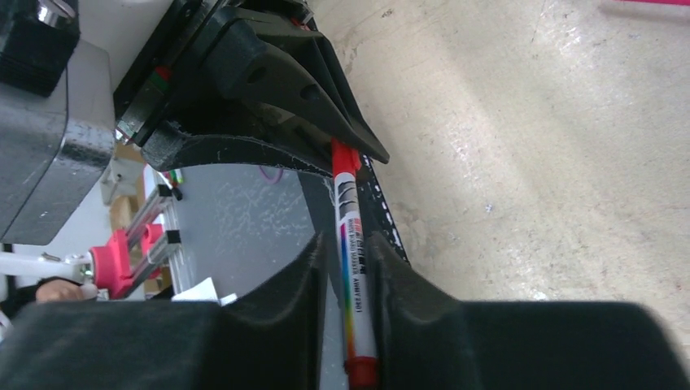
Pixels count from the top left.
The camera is 30.1 centimeters above the work surface.
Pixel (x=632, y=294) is 0.0 centimeters above the work surface.
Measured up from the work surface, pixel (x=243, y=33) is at 24.6 centimeters.
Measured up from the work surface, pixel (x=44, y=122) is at 29.1 centimeters.
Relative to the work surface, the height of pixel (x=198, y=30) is 25.4 centimeters.
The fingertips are 19.2 centimeters off the work surface.
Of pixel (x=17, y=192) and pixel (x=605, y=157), pixel (x=605, y=157) is lower.
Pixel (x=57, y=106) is 28.9 centimeters above the work surface.
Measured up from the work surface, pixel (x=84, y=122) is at 28.5 centimeters.
